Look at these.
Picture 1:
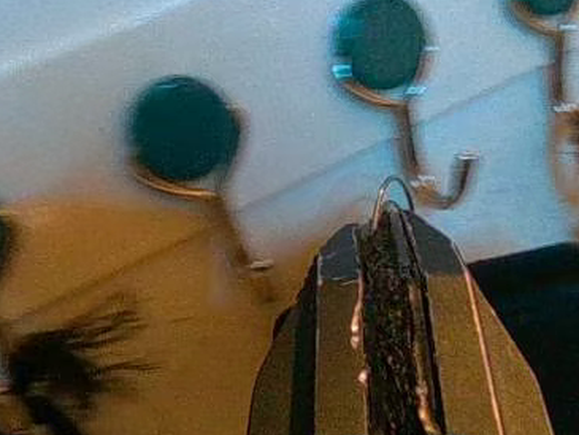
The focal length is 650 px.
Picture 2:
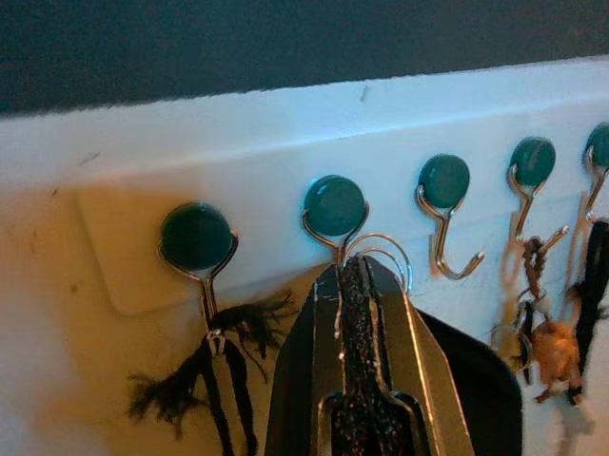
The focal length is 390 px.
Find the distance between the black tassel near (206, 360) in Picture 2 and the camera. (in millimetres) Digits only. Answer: 111
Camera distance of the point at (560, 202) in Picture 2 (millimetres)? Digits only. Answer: 161
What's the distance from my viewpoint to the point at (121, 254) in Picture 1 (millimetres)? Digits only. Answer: 115
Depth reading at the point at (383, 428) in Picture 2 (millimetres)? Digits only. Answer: 62
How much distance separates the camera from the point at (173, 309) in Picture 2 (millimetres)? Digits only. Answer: 105
